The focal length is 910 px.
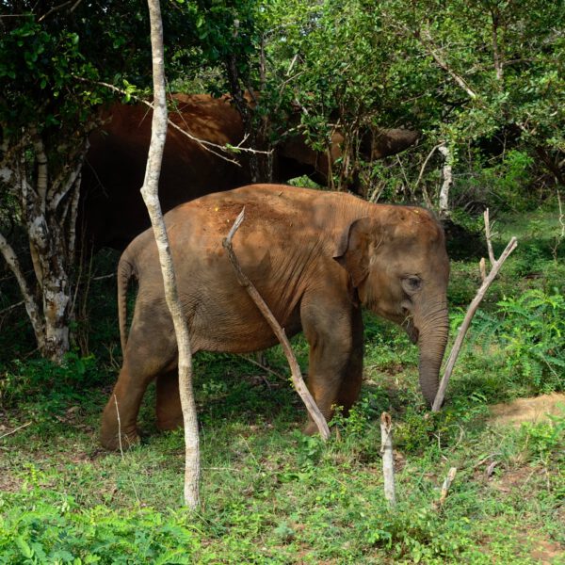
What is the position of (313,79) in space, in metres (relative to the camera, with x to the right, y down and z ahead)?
(0.33, -2.18, 9.78)

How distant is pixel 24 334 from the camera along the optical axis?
9.16 metres

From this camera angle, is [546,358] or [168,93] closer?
[546,358]

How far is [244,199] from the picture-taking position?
7.04 metres

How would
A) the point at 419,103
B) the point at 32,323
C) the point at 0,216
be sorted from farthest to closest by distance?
the point at 0,216 → the point at 419,103 → the point at 32,323

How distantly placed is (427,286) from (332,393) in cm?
105

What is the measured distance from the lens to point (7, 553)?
422cm

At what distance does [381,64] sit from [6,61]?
408 centimetres

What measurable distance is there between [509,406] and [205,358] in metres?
3.11

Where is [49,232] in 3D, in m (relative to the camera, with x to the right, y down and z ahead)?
(-2.15, -0.47, 8.41)

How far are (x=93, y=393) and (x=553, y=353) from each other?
405 cm

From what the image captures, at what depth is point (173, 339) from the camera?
265 inches

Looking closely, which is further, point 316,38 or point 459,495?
point 316,38

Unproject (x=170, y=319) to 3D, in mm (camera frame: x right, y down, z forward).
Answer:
(-823, 274, 6711)

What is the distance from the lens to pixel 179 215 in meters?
6.97

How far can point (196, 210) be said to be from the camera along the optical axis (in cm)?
695

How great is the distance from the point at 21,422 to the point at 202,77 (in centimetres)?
724

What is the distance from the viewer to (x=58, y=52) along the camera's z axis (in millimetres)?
7703

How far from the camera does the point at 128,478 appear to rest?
20.6 ft

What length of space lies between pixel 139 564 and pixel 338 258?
3092 millimetres

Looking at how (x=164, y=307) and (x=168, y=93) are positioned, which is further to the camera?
(x=168, y=93)

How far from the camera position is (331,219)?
7020mm

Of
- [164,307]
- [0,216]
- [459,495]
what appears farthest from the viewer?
[0,216]
